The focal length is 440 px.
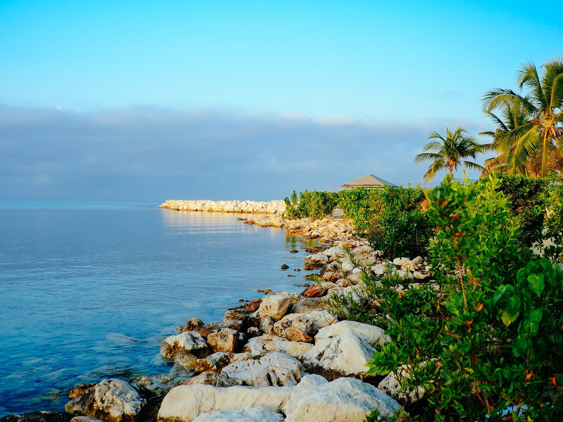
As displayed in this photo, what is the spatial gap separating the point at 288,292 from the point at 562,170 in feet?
82.1

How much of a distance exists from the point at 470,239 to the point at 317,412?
2.57m

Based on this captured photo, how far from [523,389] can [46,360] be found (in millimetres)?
8335

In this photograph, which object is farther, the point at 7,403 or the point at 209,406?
the point at 7,403

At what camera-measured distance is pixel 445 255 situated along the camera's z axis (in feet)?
11.3

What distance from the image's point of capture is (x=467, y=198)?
10.0ft

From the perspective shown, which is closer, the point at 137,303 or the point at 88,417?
the point at 88,417

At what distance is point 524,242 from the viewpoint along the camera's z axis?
10.8m

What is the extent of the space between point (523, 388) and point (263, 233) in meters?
32.4

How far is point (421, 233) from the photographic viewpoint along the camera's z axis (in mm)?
14959

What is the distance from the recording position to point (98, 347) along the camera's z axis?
9.04 m

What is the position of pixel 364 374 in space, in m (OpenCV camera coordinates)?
(1.14, 2.24, 5.95)

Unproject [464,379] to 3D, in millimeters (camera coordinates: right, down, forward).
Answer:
(1325, 1224, 3118)

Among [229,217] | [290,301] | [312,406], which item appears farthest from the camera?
[229,217]

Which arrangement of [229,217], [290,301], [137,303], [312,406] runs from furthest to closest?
[229,217] > [137,303] > [290,301] > [312,406]

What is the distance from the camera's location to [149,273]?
58.7 ft

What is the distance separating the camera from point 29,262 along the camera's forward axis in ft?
68.1

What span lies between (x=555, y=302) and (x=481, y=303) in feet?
1.62

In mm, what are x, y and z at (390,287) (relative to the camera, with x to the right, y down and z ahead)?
(1651, 1162, 6547)

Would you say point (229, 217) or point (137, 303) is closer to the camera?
point (137, 303)

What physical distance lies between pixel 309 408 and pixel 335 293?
3.98m

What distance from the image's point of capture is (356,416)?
179 inches

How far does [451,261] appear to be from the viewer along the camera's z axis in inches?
136
